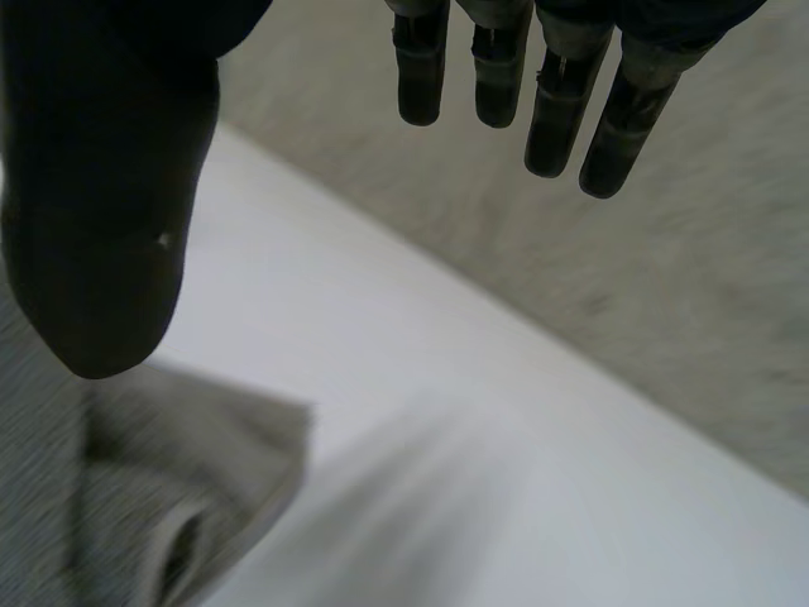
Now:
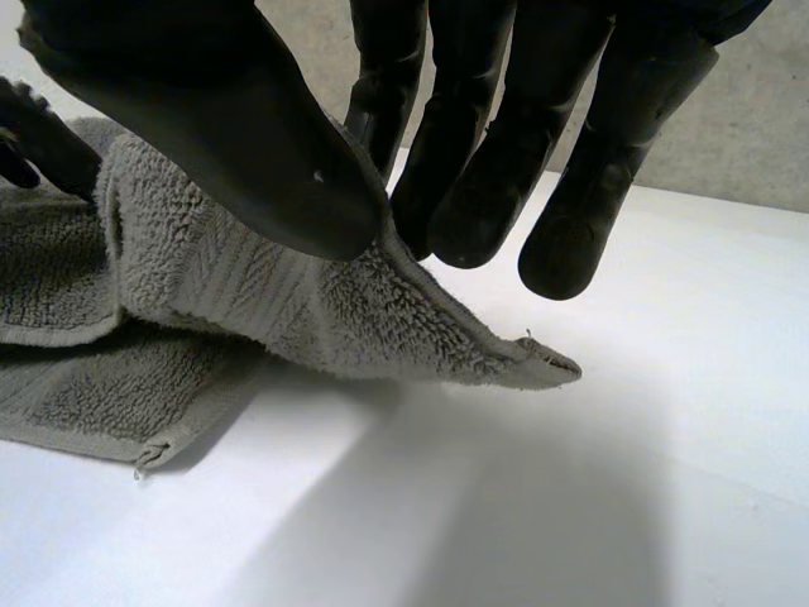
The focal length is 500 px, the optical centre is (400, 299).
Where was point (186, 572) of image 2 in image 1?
out of view
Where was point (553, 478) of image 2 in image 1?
out of view
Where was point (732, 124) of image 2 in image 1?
[665, 329]
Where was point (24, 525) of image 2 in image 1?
out of view
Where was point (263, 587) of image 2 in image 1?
out of view
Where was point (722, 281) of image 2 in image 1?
[570, 530]
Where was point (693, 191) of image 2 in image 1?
[613, 373]
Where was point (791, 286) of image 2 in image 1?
[630, 553]
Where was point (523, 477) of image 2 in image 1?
out of view
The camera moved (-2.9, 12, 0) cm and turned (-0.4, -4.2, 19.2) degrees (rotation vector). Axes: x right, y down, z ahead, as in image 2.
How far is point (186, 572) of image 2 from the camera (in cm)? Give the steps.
Match in image 1: out of view, so can't triangulate
Estimated depth ≈ 12.7 cm
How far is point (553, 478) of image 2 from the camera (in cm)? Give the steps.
Match in image 1: out of view, so can't triangulate
Estimated depth ≈ 16.1 cm
